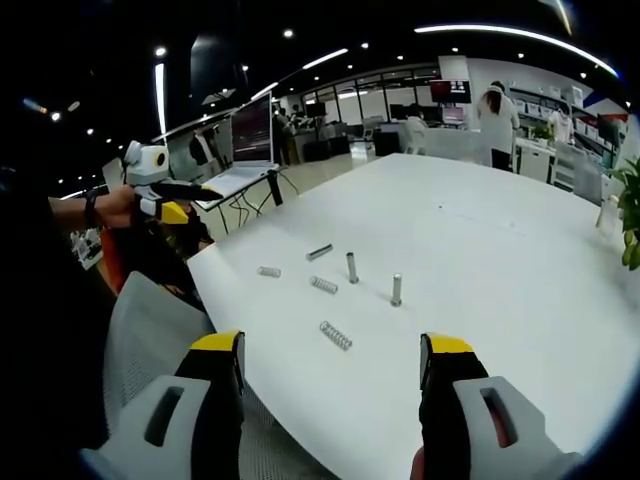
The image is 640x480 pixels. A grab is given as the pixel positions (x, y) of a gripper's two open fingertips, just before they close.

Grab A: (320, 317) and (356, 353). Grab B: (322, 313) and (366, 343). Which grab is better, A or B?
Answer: A

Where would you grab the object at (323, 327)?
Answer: [[317, 319], [356, 352]]

